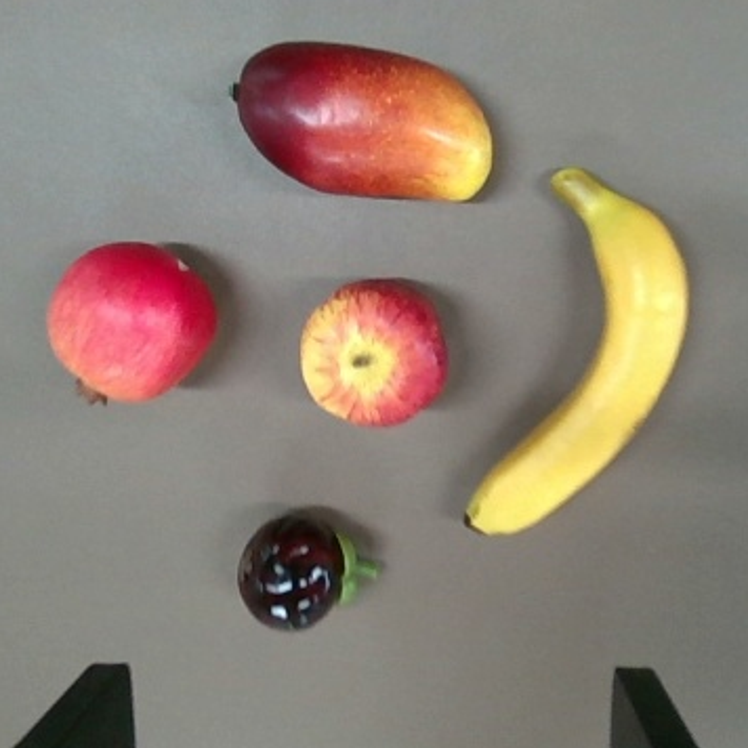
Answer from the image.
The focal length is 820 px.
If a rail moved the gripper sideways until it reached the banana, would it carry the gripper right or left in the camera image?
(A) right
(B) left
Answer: (A)
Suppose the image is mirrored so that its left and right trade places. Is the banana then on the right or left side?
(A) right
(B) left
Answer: (B)
